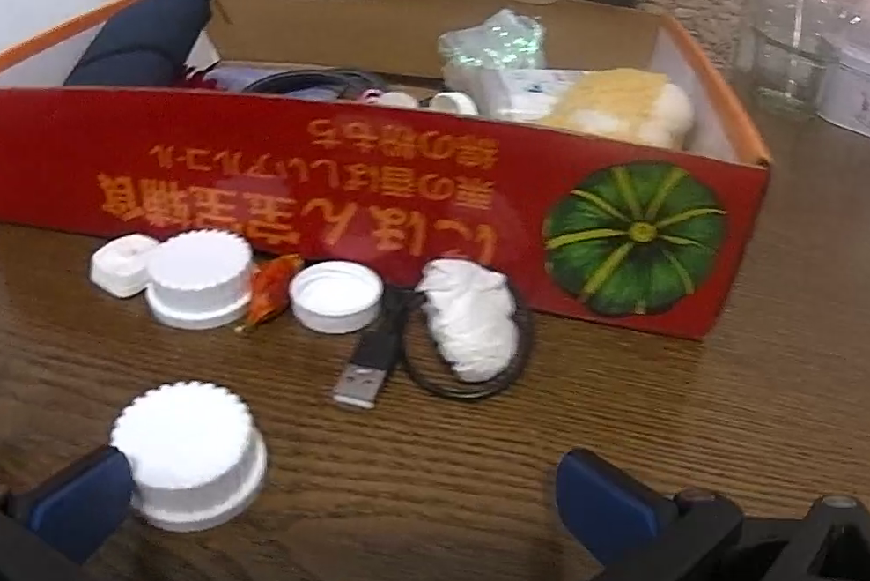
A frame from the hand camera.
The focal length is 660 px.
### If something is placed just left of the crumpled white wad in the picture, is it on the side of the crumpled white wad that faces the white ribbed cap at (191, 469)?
yes

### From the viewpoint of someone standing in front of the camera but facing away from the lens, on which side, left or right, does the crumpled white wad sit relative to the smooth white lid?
right

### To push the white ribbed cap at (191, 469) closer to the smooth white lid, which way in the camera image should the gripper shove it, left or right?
right

